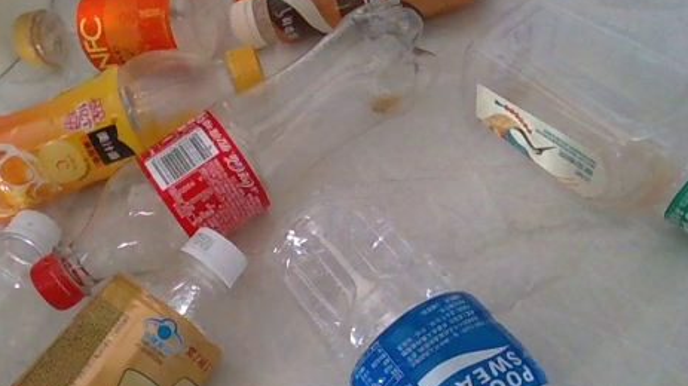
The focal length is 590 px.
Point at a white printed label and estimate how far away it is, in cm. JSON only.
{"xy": [566, 159], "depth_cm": 26.4}
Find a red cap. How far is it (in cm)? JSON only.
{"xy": [51, 275], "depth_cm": 30.1}
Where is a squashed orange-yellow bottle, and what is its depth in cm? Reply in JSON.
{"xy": [8, 164], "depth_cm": 33.9}
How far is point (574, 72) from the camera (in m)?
0.27
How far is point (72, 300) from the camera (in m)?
0.31
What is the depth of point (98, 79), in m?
0.34
